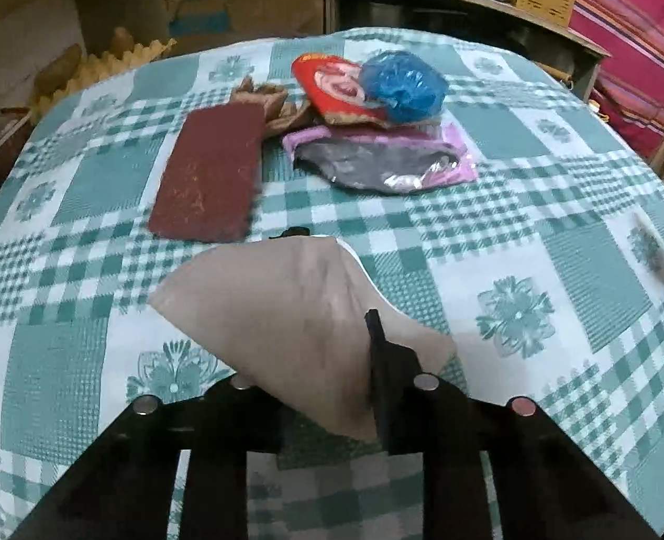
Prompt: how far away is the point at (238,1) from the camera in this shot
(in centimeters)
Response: 46.2

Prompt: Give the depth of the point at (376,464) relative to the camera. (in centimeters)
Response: 10.4

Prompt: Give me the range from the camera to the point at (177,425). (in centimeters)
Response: 6.9

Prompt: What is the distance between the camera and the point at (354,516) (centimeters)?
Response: 9.2

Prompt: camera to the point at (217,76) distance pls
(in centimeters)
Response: 27.1

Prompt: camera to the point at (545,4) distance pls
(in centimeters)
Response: 44.5

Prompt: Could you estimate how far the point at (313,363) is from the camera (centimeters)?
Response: 8.7

